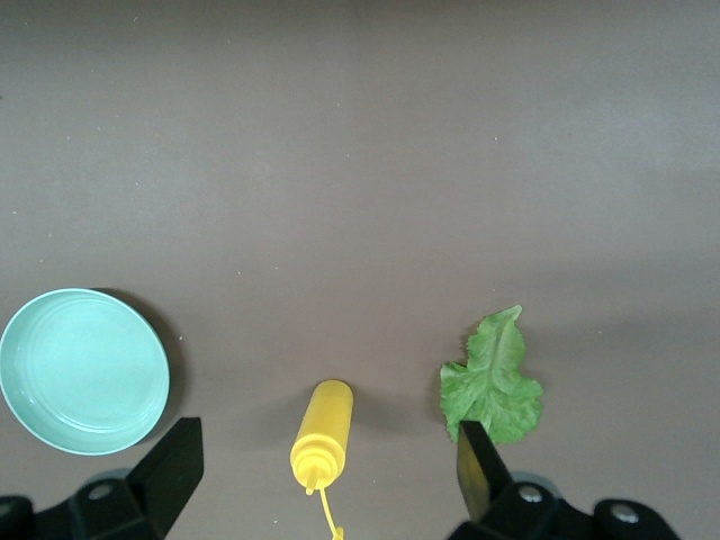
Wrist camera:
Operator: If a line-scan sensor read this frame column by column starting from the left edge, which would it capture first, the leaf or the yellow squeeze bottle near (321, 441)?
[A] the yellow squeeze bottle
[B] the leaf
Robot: A
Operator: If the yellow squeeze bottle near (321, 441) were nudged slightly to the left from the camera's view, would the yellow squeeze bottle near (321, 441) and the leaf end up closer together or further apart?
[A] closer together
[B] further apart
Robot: B
